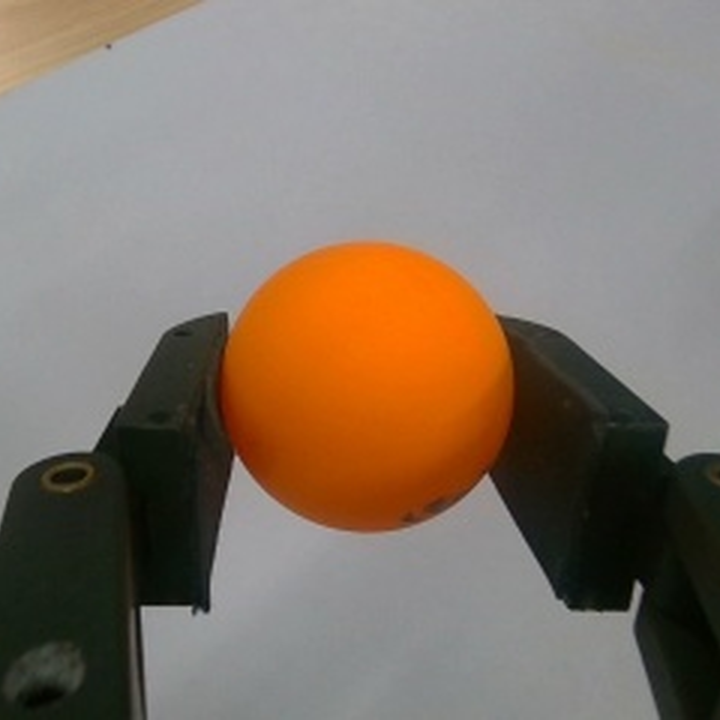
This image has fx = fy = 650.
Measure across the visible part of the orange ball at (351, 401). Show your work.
True size ≈ 4.1 cm
Endpoints: (266, 488), (467, 286)
Apparent size = sqrt((467 - 266)^2 + (488 - 286)^2) = 285 px
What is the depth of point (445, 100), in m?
0.354
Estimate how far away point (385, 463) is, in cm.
8.4
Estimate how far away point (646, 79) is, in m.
0.388
